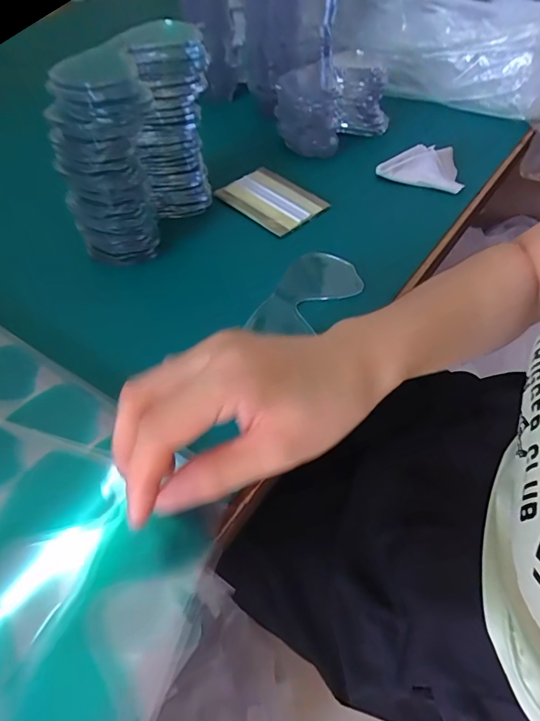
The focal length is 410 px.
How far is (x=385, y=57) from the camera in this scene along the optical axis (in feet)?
1.839

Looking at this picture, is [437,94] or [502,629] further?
[437,94]

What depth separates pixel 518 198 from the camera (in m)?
0.977

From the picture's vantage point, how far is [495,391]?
1.258ft

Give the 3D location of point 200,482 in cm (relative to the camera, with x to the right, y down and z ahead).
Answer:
(-3.1, 5.4, 18.0)

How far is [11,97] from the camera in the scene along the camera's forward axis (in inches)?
11.97

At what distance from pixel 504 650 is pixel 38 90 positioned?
0.507m

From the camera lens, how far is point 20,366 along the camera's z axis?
299 millimetres

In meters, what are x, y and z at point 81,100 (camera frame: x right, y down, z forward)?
(-0.133, -0.183, 0.290)

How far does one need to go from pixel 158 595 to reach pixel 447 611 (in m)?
0.217

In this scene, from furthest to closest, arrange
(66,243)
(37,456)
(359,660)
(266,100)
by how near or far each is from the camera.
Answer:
(266,100)
(66,243)
(359,660)
(37,456)

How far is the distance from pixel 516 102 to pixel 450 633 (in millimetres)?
603

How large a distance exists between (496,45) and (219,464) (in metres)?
0.607

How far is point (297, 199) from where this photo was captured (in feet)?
1.435

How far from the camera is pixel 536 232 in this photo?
11.46 inches

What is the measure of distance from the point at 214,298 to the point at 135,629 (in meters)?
0.372

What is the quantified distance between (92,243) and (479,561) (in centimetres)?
40.6

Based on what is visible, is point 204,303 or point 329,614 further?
point 204,303

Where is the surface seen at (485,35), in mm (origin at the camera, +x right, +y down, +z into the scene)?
(258, -388, 491)

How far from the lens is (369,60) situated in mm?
520

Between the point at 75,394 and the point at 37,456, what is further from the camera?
the point at 75,394

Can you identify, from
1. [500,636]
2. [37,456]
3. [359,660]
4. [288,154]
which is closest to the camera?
[37,456]

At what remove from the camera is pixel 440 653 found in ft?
0.995
